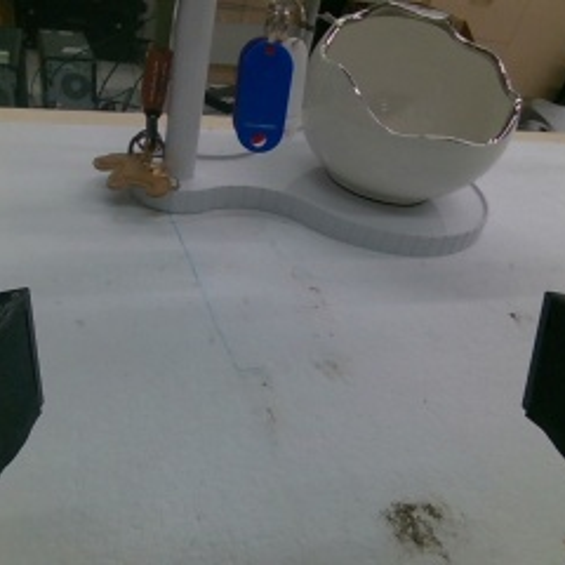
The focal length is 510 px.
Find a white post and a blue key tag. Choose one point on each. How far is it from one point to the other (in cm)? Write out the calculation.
White post: pixel (187, 52), depth ≈ 27.5 cm
Blue key tag: pixel (262, 62), depth ≈ 25.3 cm
Offset across the image ≈ 4.2 cm
Depth offset = 27.5 − 25.3 = 2.2 cm
Distance = √(offset across the image² + depth offset²) = √(4.2² + 2.2²) = 4.7 cm
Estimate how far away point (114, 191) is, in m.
0.320
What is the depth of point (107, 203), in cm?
30.9
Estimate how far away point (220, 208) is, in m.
0.323
